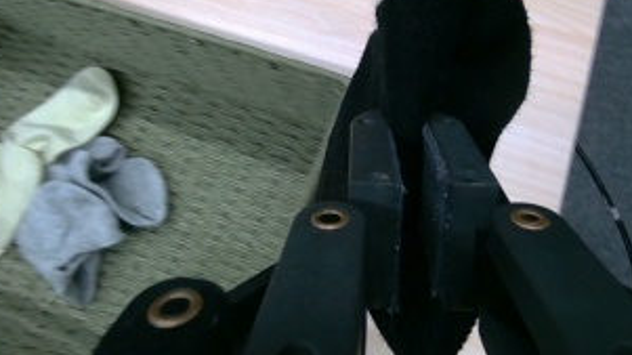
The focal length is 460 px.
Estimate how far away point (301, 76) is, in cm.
28.9
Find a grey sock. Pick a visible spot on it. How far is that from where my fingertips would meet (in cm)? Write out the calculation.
Where the fingertips would meet: pixel (398, 154), depth: about 11.2 cm
Grey sock: pixel (70, 223), depth: about 34.8 cm
Ahead = object depth - fingertip depth = 34.8 - 11.2 = 23.6 cm
Right of the fingertips: about -23.3 cm
Down from the fingertips: about 7.1 cm
Straight-line distance = sqrt(ahead^2 + right^2 + down^2) = sqrt(23.6^2 + (-23.3)^2 + 7.1^2) = 33.9 cm
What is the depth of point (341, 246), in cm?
6.6
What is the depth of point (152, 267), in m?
0.359
